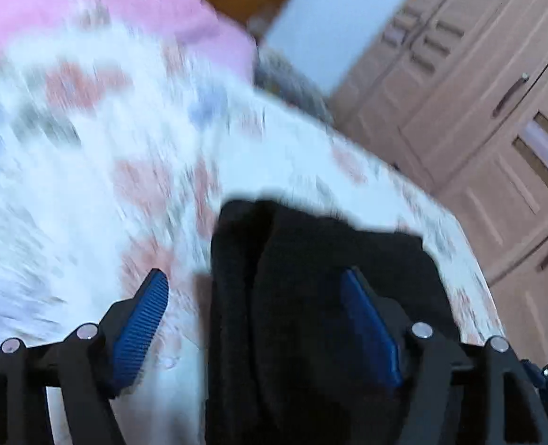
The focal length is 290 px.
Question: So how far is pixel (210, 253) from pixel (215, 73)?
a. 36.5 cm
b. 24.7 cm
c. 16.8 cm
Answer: a

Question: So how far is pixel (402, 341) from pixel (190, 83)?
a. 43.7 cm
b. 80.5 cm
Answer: a

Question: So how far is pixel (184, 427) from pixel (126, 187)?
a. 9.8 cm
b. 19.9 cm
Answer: b

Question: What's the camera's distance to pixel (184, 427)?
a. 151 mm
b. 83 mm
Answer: a

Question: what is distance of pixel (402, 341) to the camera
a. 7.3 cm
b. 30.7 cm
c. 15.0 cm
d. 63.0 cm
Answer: a

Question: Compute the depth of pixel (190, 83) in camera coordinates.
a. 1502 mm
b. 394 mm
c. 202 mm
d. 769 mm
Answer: b

